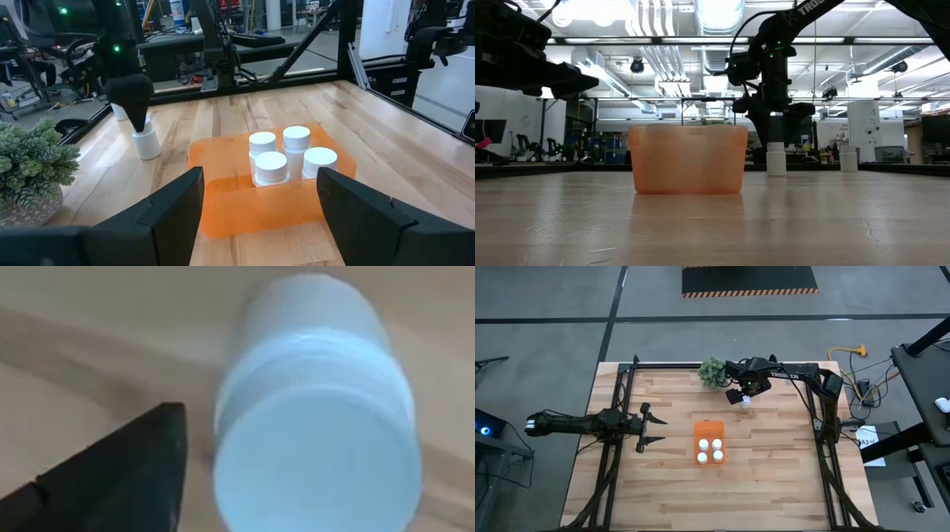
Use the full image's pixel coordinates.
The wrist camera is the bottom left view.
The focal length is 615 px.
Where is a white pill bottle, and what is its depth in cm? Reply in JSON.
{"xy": [319, 472], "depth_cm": 10.1}
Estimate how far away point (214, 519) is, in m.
0.18
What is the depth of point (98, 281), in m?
0.16
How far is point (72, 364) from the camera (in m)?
0.17
